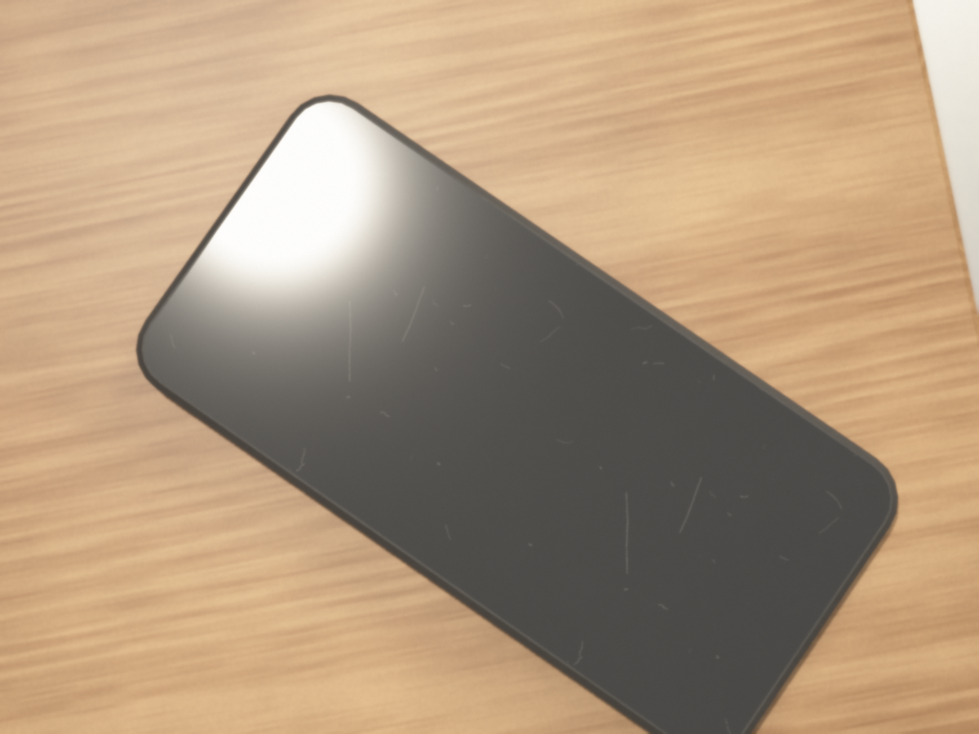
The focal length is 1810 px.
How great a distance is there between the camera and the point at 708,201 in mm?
381

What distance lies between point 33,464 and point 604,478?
0.119 metres

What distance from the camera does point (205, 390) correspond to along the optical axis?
37.0 centimetres

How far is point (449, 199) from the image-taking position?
1.224 ft

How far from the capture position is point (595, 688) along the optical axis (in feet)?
1.204

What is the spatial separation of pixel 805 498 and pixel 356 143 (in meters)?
0.118

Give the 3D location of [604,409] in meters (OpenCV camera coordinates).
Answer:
(0.023, 0.009, 0.370)

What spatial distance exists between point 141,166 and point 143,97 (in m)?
0.015

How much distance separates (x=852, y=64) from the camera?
38.3 cm

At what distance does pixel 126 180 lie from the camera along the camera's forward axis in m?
0.382

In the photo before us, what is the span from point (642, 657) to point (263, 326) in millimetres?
103

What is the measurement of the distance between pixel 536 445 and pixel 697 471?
33mm

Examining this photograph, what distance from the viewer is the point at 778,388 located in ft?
1.242

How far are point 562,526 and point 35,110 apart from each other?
14.2 cm

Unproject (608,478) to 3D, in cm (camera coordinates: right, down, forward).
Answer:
(2.4, 2.3, 36.9)

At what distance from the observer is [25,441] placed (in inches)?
14.88

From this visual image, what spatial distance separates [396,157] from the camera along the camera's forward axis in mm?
374

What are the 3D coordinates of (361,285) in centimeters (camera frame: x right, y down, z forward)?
(-2.6, -1.7, 37.2)
